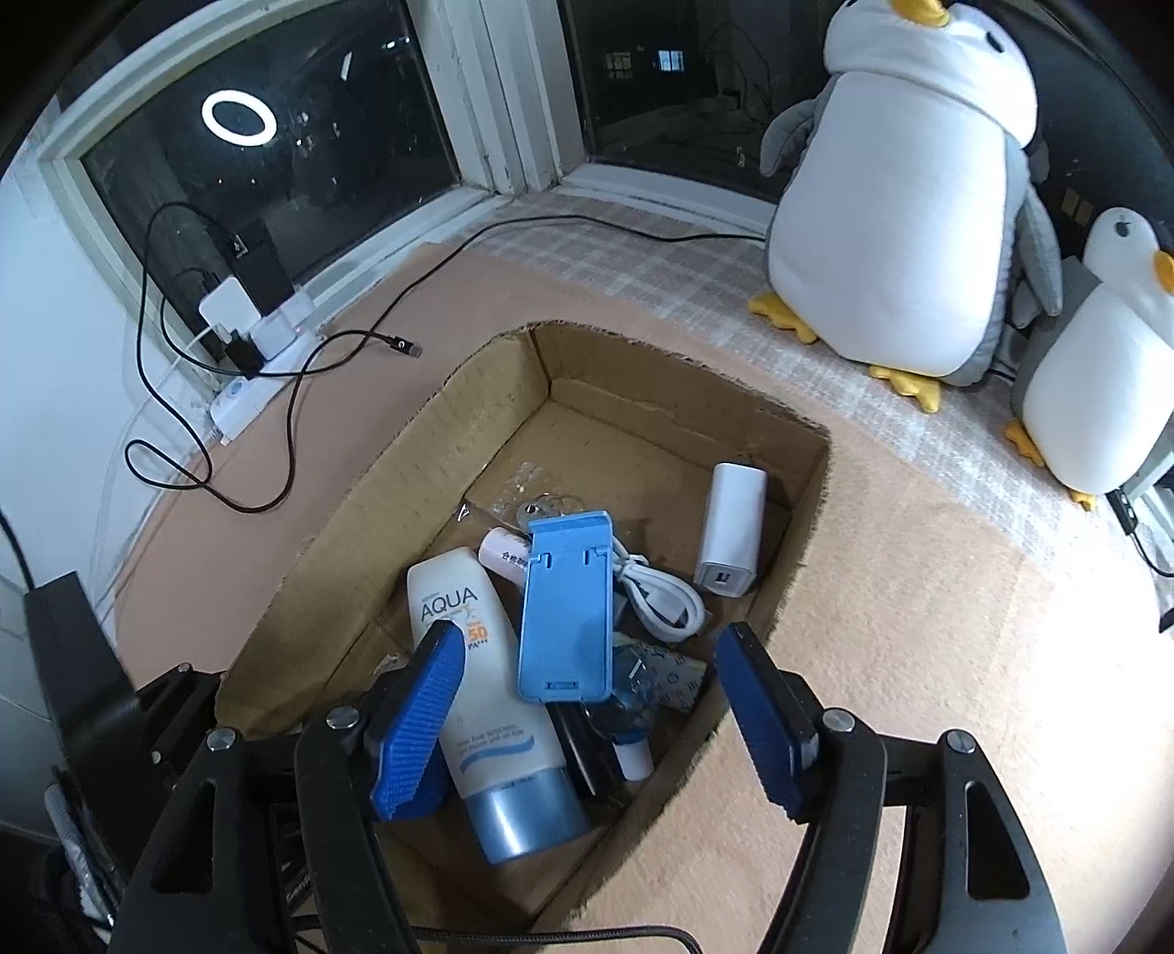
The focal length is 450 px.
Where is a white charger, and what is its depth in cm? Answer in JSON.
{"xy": [731, 538], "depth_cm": 17.0}
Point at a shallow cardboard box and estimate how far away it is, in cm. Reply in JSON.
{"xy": [596, 419], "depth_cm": 25.3}
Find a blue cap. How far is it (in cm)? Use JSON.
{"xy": [536, 813], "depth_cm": 13.5}
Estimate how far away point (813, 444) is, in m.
0.167
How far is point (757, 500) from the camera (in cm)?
17.6
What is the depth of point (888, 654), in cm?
17.4
